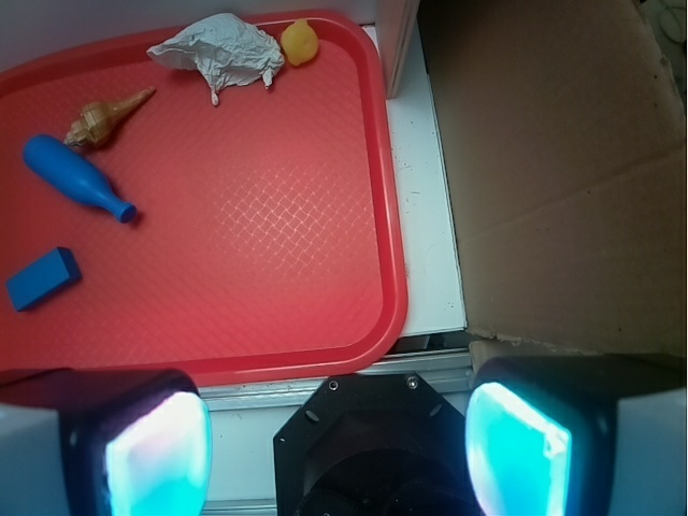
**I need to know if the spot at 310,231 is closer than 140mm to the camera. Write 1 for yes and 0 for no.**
0

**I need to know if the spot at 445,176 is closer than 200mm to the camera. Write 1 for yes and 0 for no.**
0

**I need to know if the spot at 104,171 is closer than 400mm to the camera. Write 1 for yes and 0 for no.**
1

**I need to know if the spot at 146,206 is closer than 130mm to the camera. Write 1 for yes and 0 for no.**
0

